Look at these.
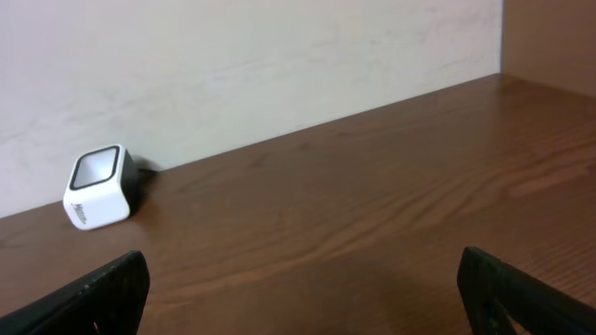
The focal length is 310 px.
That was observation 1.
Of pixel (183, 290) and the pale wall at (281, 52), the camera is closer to pixel (183, 290).
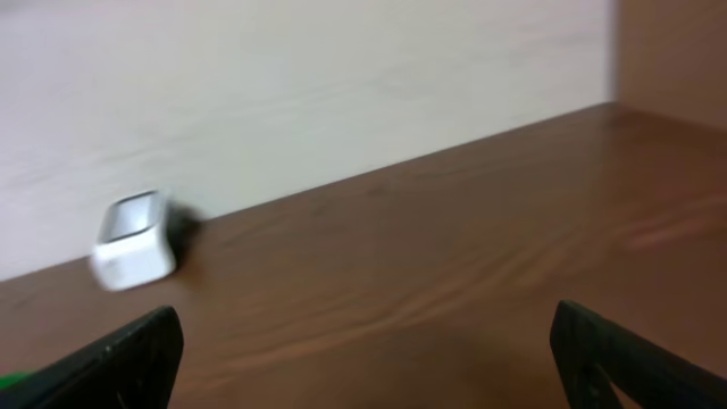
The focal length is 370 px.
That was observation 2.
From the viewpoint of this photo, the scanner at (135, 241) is 457 mm away.
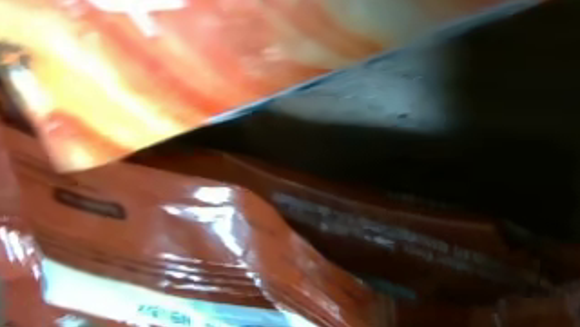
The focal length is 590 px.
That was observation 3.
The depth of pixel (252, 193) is 95 mm.
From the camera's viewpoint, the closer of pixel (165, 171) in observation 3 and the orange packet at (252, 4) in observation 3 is the orange packet at (252, 4) in observation 3.
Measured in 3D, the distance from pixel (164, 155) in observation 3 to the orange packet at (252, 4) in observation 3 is 40 mm.
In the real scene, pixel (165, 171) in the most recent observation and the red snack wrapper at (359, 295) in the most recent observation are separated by 36 mm, point to point.
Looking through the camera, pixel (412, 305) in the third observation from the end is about 257 mm away.
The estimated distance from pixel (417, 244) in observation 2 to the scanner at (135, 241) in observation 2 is 349 mm.
